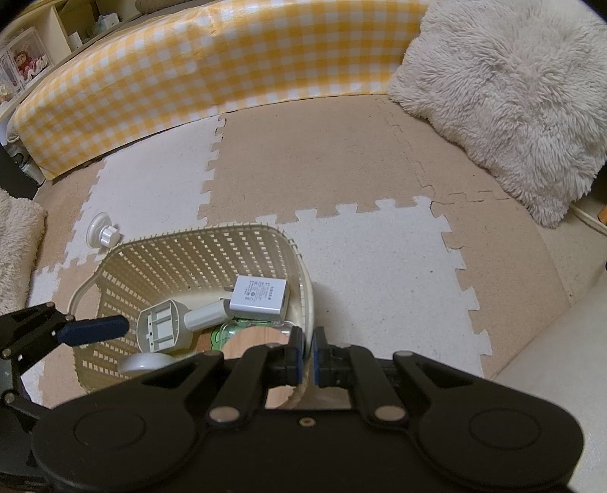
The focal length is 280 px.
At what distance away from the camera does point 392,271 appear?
27.7 centimetres

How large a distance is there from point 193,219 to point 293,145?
178mm

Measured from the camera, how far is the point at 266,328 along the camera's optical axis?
213 mm

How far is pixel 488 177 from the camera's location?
1.077 ft

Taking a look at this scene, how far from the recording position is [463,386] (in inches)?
2.47

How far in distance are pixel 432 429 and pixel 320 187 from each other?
12.69 inches

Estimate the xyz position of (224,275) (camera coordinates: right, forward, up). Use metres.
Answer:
(-0.081, 0.257, -0.012)

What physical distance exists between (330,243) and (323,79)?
34.2 cm

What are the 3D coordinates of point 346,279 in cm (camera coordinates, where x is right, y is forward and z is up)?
(3.5, 27.8, -1.6)

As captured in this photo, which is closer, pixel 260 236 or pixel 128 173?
pixel 260 236

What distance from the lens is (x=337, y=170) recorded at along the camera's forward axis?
1.166ft

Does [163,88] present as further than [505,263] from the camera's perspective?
Yes

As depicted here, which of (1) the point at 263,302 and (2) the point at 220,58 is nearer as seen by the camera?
(1) the point at 263,302

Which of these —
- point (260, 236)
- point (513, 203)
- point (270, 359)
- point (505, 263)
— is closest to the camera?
point (270, 359)

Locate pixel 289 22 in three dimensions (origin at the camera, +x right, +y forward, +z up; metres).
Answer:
(-0.032, 0.312, 0.364)

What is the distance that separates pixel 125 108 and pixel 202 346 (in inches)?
18.78

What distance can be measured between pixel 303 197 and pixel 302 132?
0.140 m

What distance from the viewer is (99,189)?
1.374ft

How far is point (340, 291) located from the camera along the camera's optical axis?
273 millimetres

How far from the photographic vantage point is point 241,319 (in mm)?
245

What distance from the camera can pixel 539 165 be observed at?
9.55 inches

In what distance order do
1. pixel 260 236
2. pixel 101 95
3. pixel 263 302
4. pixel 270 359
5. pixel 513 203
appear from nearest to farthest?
1. pixel 270 359
2. pixel 260 236
3. pixel 263 302
4. pixel 513 203
5. pixel 101 95

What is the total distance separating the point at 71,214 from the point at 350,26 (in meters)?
0.605
